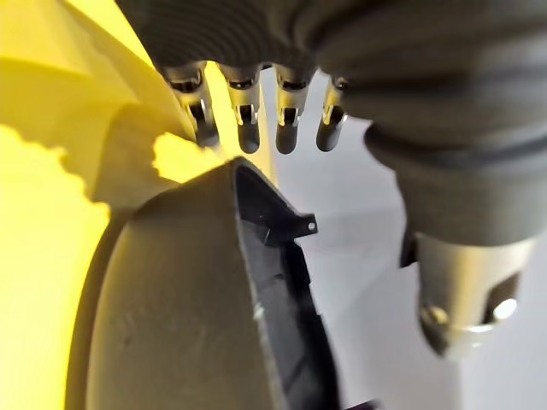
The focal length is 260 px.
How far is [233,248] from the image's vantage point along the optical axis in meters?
0.046

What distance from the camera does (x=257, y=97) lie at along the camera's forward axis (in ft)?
0.361

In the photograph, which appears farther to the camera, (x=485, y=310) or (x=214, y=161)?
(x=214, y=161)

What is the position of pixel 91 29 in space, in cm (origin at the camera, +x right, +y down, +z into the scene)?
(-6.9, -6.5, 9.2)

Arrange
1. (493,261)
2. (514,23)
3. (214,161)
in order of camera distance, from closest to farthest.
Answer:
(514,23) → (493,261) → (214,161)

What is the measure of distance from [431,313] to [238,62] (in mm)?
104

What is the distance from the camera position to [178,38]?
69 millimetres

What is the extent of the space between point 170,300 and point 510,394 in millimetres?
805

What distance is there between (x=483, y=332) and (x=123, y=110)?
0.152 metres

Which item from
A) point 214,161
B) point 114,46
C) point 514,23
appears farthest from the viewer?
point 214,161

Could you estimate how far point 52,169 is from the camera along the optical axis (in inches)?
2.18

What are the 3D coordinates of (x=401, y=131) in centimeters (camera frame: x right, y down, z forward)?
(2.9, -1.9, 6.2)

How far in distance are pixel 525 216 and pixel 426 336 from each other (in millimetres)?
64

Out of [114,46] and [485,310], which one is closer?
[485,310]

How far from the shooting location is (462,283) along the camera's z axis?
0.070 meters

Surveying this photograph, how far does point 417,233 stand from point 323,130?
0.113m

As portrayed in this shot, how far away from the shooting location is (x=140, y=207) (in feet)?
0.200

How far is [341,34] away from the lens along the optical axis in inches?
2.01

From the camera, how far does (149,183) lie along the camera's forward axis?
9.3 cm

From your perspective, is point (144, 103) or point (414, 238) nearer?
point (414, 238)

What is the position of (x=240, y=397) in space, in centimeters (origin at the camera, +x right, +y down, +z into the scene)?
(-0.8, 3.4, 4.6)

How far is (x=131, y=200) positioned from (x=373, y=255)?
58.9 cm

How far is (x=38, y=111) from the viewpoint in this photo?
2.96 inches
